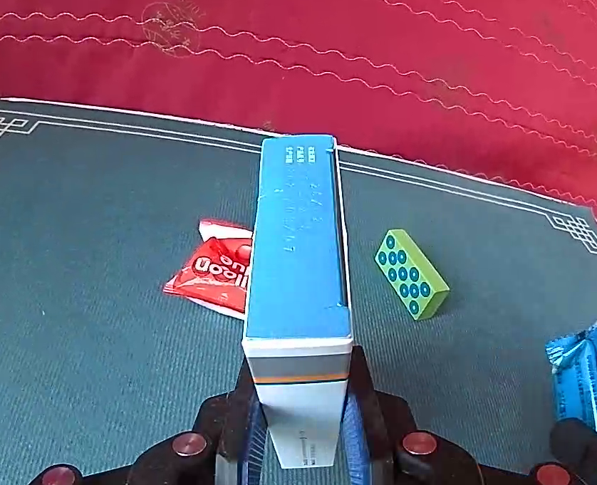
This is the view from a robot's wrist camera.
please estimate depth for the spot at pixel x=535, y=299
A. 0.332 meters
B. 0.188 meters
A
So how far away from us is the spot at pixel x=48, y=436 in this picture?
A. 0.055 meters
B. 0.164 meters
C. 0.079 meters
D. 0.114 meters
B
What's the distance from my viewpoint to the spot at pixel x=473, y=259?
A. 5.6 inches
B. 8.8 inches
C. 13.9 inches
C
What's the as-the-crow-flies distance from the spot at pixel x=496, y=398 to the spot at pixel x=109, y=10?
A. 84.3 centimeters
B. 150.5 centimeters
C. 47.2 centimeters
C
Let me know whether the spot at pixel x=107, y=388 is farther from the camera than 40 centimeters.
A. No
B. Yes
A
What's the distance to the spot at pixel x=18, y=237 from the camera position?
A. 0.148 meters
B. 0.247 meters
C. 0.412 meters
B
